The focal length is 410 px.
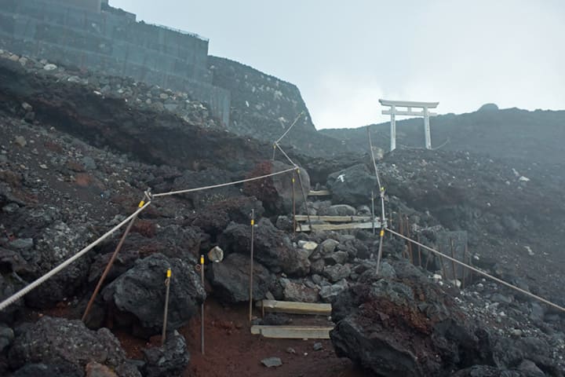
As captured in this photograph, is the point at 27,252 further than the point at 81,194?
No

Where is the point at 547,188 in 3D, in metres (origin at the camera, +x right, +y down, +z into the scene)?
(11.44, 0.02, 17.53)

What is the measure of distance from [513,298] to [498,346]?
4.24 meters

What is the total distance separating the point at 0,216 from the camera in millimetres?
5707

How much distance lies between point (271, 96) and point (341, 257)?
66.0ft

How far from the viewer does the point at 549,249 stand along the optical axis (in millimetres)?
13766

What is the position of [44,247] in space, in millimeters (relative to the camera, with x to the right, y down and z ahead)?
(-2989, 744, 5094)

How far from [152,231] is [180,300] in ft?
7.64

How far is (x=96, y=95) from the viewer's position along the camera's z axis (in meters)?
11.4

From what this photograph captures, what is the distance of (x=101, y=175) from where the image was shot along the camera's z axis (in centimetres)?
890

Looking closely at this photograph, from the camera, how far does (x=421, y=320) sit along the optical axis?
4191 mm

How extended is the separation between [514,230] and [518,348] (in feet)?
31.5

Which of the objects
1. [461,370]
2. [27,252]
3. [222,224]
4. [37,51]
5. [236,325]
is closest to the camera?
[461,370]

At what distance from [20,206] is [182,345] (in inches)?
143

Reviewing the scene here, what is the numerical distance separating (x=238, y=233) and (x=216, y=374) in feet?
8.46

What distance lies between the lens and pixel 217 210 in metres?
8.04

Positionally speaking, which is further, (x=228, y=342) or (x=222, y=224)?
(x=222, y=224)

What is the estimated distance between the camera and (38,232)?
17.6ft

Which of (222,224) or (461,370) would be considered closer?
(461,370)

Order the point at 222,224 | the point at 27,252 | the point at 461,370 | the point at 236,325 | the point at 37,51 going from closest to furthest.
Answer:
the point at 461,370 → the point at 27,252 → the point at 236,325 → the point at 222,224 → the point at 37,51

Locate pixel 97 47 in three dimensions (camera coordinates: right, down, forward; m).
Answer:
(-9.13, -6.96, 20.06)

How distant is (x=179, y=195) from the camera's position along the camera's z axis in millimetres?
9383

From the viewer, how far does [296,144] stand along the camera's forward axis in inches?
880
